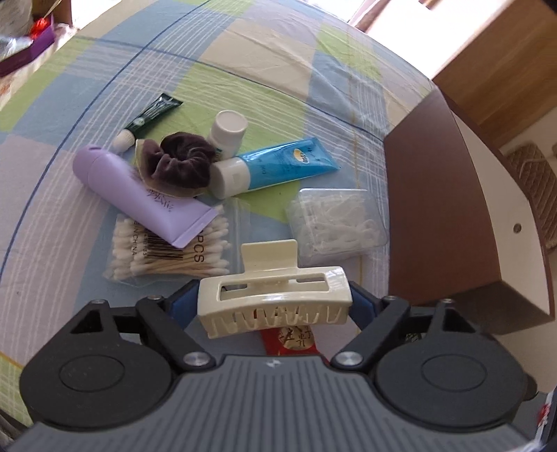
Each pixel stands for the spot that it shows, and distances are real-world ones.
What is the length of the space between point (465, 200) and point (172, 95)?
28.5 cm

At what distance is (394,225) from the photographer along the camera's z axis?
258 mm

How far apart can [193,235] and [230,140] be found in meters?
0.077

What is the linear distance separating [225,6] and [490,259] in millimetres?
516

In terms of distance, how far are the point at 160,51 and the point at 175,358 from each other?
323 mm

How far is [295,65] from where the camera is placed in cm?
32.4

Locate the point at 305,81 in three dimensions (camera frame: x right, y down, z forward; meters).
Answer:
(0.043, -0.193, 0.316)

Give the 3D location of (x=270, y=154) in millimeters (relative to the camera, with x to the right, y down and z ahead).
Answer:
(-3, -56, 209)

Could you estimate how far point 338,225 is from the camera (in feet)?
0.675

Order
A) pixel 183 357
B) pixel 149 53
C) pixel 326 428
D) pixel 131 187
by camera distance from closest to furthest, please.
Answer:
pixel 326 428 → pixel 183 357 → pixel 131 187 → pixel 149 53

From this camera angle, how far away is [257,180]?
19.7 centimetres

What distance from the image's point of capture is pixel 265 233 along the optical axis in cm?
20.4

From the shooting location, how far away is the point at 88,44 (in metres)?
0.205

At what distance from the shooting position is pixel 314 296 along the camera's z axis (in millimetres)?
114

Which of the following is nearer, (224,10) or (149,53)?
(149,53)

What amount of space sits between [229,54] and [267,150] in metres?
0.180

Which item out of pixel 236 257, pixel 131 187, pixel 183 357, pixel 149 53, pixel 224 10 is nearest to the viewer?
pixel 183 357

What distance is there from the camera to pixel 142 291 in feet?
0.494

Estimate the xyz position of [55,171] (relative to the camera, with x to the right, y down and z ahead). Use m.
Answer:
(-0.174, -0.041, 0.151)

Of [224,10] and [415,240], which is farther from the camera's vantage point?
[224,10]

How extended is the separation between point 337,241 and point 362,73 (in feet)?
1.219

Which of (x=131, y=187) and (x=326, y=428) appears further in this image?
(x=131, y=187)

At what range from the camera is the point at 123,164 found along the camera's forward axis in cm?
14.6
